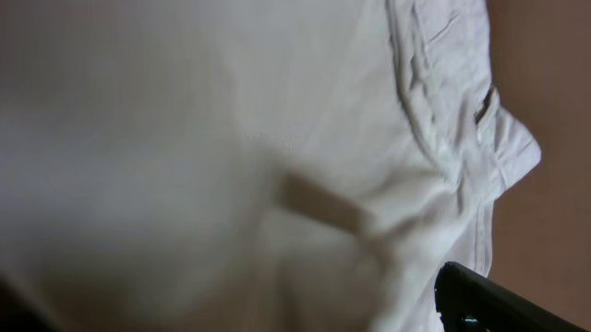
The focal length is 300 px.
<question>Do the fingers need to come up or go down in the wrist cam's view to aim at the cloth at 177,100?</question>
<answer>Up.</answer>
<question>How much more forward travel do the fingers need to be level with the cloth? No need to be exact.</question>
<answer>33 mm.</answer>
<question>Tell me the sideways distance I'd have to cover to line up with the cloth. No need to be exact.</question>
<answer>Left 40 mm.</answer>
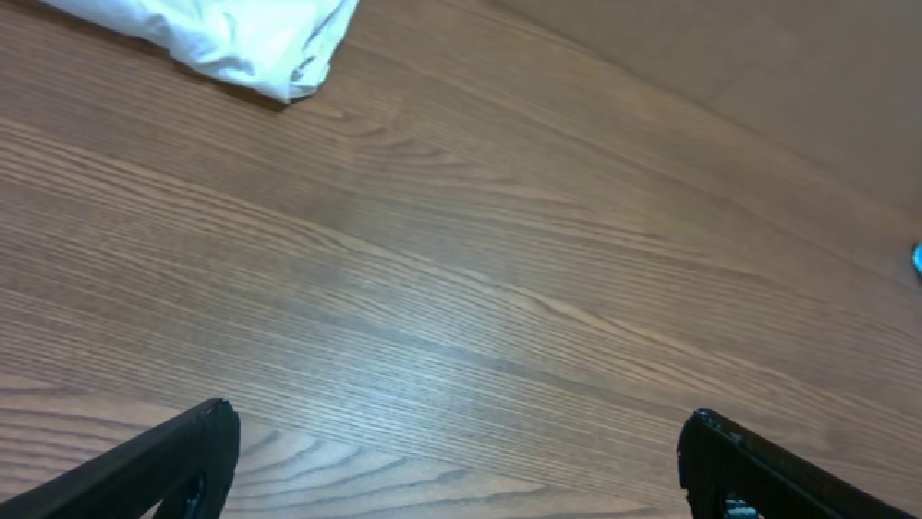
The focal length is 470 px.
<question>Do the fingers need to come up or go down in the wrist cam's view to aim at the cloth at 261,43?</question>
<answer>Up.</answer>
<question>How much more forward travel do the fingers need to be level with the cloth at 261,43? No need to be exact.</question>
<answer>351 mm.</answer>
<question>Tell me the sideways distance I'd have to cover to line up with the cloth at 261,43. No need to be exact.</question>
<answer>Left 166 mm.</answer>
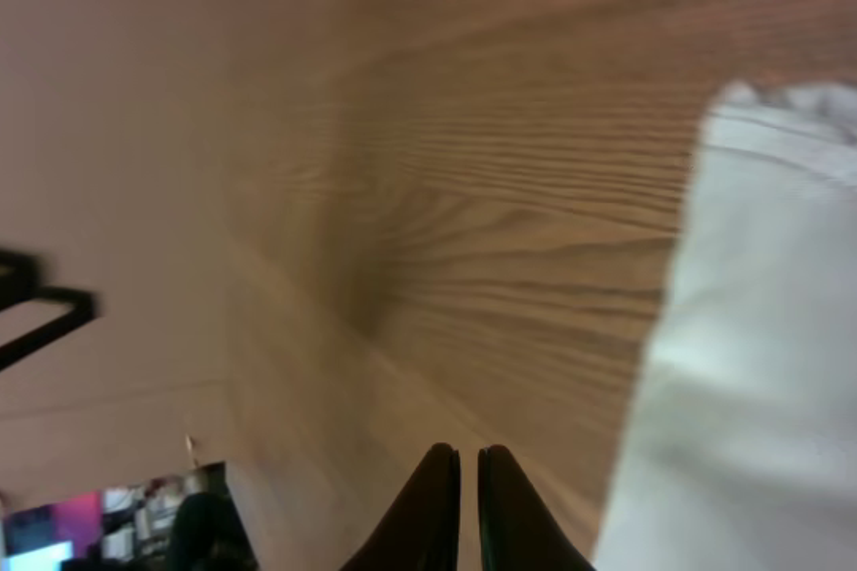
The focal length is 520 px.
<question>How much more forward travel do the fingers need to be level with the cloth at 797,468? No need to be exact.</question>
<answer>45 mm.</answer>
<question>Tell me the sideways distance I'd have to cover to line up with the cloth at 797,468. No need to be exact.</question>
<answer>Right 99 mm.</answer>
